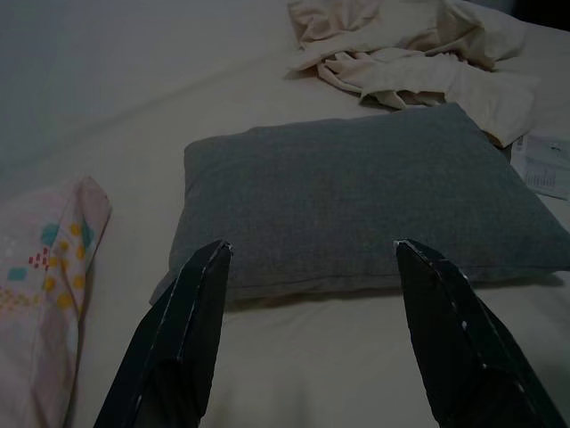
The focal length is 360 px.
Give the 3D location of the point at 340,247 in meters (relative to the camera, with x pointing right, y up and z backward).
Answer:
(0.048, -0.029, -0.334)

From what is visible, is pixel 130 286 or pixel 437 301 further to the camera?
pixel 130 286

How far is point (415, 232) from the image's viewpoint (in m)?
0.337

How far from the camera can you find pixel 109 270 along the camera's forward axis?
1.552ft

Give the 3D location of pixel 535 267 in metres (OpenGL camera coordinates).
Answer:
(0.244, -0.051, -0.358)

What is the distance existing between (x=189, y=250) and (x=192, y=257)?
25.2cm

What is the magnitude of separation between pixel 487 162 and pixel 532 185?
0.607 feet

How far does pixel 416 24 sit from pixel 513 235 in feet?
2.013

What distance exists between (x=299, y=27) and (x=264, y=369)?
0.794 m

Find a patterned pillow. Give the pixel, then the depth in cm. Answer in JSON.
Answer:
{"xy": [40, 284], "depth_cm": 36.6}

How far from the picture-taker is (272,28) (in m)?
0.860

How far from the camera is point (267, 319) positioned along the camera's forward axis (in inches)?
15.72

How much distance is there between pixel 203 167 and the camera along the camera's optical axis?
0.436 m

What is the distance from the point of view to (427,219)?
13.41 inches

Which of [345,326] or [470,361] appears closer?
[470,361]

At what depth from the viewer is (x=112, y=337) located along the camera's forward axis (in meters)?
0.407

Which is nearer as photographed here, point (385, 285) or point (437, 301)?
point (437, 301)

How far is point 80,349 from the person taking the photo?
0.400 m
